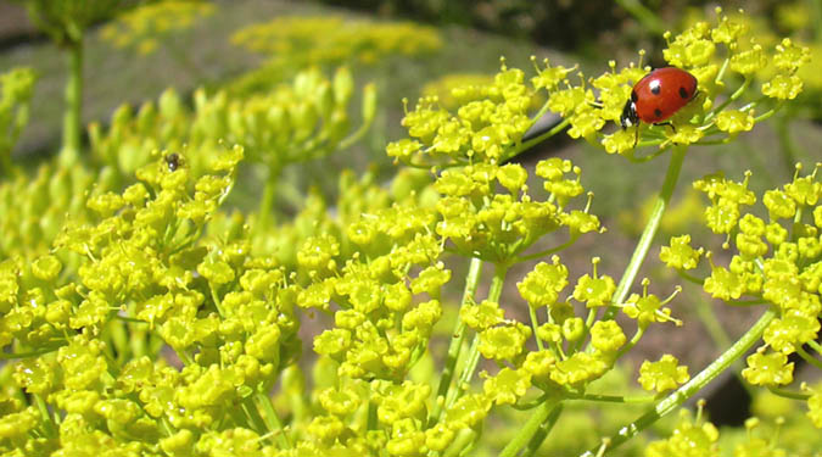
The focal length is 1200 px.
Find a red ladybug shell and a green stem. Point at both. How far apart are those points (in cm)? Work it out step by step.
Red ladybug shell: at (659, 96), depth ≈ 10.3 cm
Green stem: at (649, 229), depth ≈ 10.7 cm
Gap across the image ≈ 1.1 cm
Depth gap = 10.7 - 10.3 = 0.4 cm
Straight-line distance = √(gap across the image² + depth gap²) = √(1.1² + 0.4²) = 1.2 cm
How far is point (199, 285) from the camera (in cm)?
10.8
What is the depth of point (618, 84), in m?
0.111
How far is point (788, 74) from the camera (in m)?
0.108
